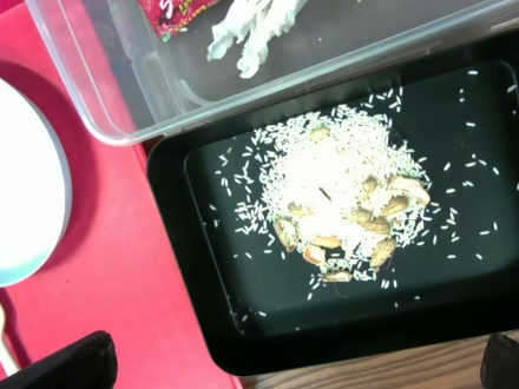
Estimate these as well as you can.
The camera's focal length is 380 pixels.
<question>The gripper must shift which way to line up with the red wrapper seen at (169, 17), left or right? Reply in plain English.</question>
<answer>Confirmed: left.</answer>
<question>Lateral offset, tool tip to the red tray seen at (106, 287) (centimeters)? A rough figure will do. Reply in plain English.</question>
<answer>Should be 17 cm to the left.</answer>
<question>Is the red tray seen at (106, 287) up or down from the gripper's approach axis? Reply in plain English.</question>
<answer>Go down.</answer>
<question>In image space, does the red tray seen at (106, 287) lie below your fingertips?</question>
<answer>No.</answer>
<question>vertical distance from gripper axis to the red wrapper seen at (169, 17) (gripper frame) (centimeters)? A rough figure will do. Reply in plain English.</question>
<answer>Jog 8 cm up.</answer>
